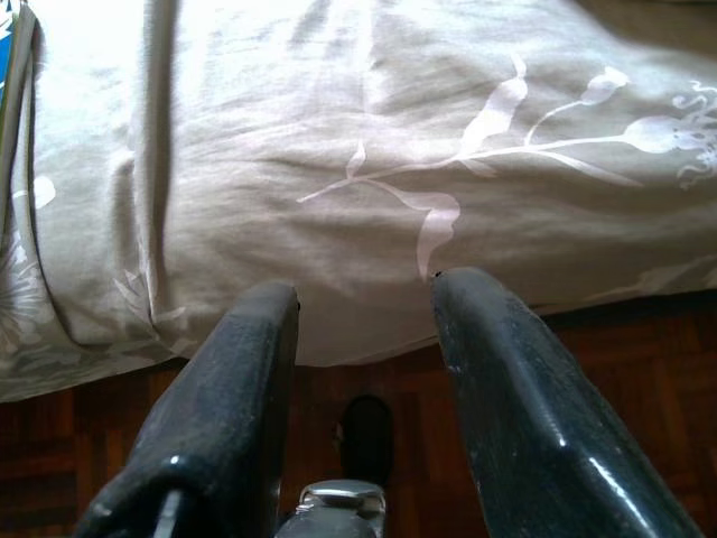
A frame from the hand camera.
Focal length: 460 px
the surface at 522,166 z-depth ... 25.1 cm
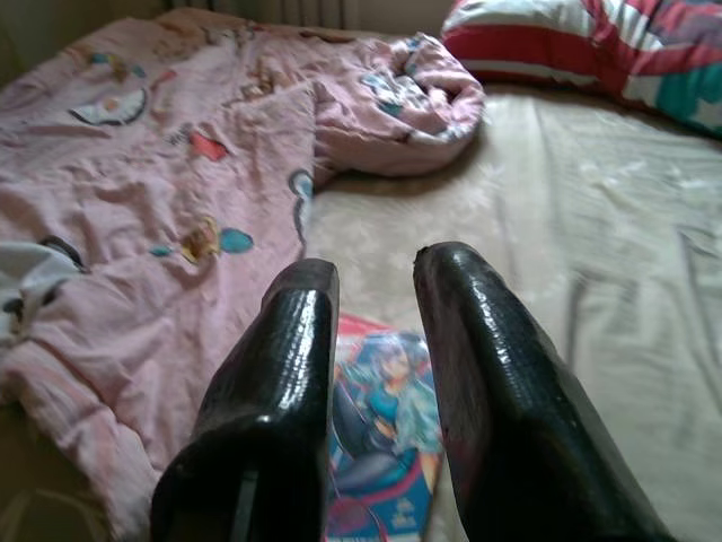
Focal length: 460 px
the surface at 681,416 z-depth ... 38.1 cm
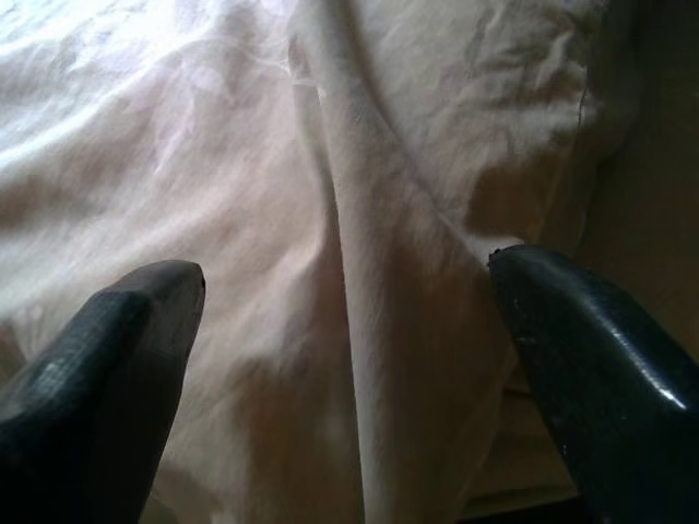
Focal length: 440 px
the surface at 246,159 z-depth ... 13.3 cm
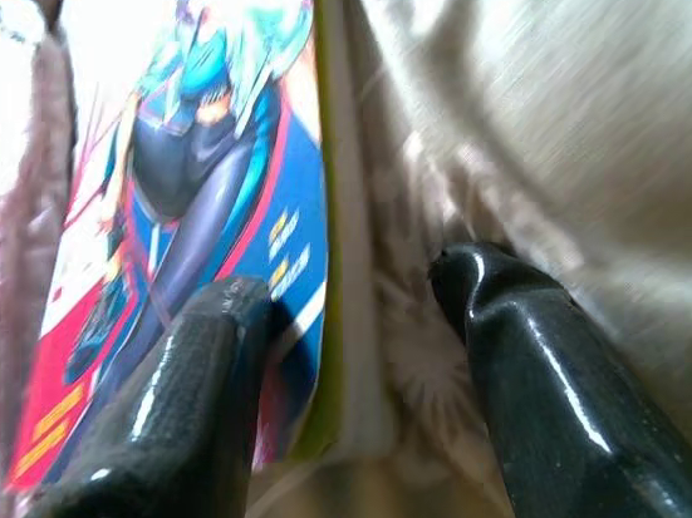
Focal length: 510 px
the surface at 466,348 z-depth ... 9.5 cm
